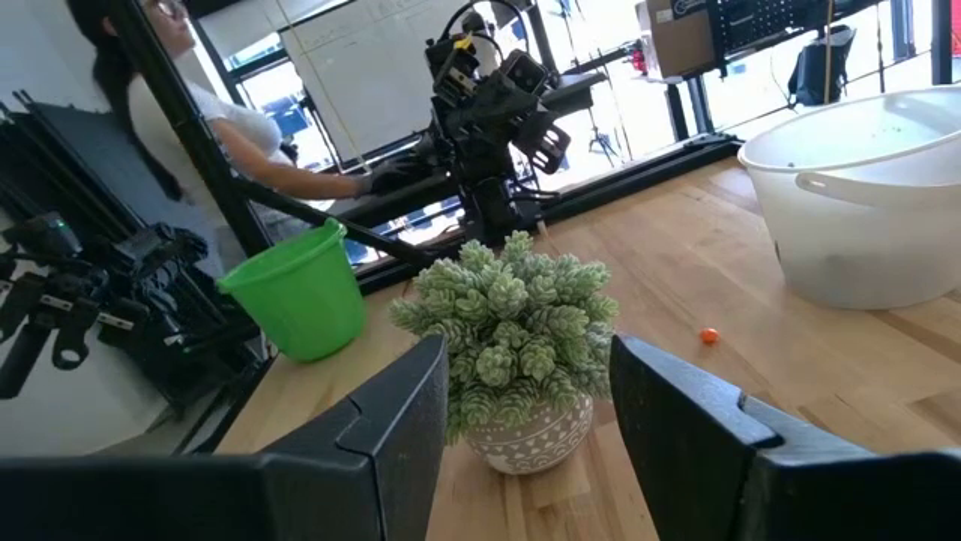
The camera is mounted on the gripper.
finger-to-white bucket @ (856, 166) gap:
288 millimetres
